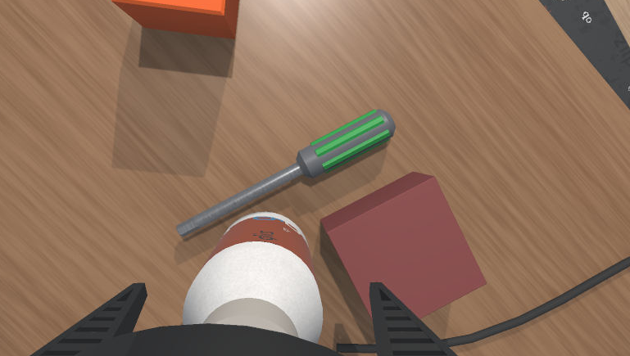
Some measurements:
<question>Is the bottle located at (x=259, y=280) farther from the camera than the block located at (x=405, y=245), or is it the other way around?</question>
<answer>the block</answer>
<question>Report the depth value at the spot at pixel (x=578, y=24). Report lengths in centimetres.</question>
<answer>23.7 centimetres</answer>
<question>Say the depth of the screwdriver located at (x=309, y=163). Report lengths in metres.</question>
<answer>0.215 metres</answer>
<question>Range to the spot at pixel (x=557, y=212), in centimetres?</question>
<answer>24.3 centimetres</answer>
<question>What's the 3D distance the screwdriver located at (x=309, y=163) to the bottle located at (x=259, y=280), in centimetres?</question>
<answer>8.7 centimetres</answer>
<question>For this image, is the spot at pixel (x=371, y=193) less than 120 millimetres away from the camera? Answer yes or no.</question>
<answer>no</answer>
